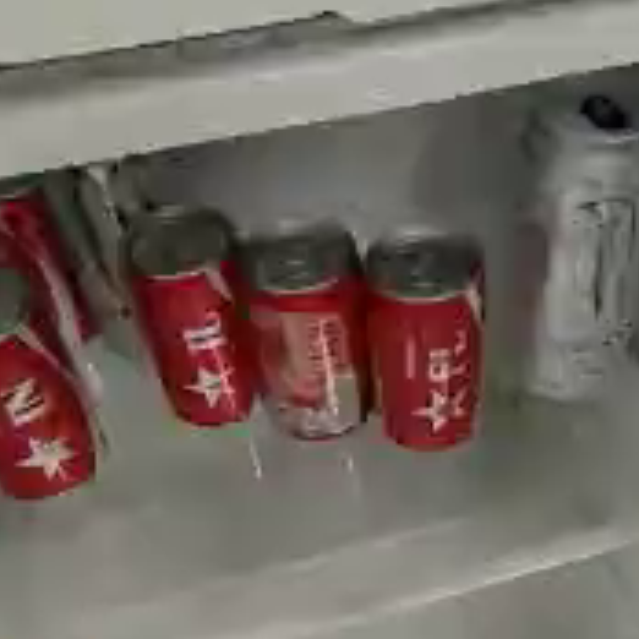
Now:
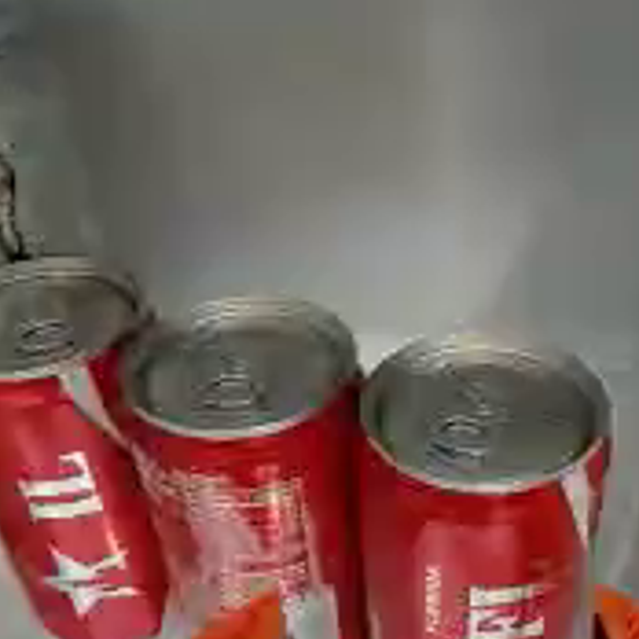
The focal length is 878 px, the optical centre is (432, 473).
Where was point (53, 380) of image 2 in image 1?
[201, 274]
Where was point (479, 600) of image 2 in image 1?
[433, 356]
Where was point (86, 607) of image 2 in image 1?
[214, 400]
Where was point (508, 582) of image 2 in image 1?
[446, 345]
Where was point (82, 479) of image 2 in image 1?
[216, 326]
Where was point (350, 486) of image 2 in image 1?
[360, 312]
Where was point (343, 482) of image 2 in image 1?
[357, 310]
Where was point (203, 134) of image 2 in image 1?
hidden
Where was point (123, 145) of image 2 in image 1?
hidden
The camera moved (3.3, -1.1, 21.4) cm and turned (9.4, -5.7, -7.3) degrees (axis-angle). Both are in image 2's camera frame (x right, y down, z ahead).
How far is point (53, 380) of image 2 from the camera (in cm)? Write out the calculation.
Same point in image 1: (201, 274)
Lens distortion: small
Without the rotation = (201, 274) rotated by (-9.4, 5.7, 7.3) degrees = (314, 403)
Disparity in x = 314 − 53 = 261 px
Pixels from centre = 314 − 432 = -118 px
Depth = (focal length × move right − pixels from centre × move ahead) ÷ disparity = (878 × 3.3 − (-118) × 21.4) ÷ 261 = (2897.4 − (-2525.2)) ÷ 261 = 5422.6 ÷ 261 = 20.8 cm
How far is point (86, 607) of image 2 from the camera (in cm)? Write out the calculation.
Same point in image 1: (214, 400)
Lens distortion: small
Without the rotation = (214, 400) rotated by (-9.4, 5.7, 7.3) degrees = (307, 523)
Disparity in x = 307 − 86 = 221 px
Pixels from centre = 307 − 432 = -125 px
Depth = (focal length × move right − pixels from centre × move ahead) ÷ disparity = (878 × 3.3 − (-125) × 21.4) ÷ 221 = (2897.4 − (-2675)) ÷ 221 = 5572.4 ÷ 221 = 25.2 cm
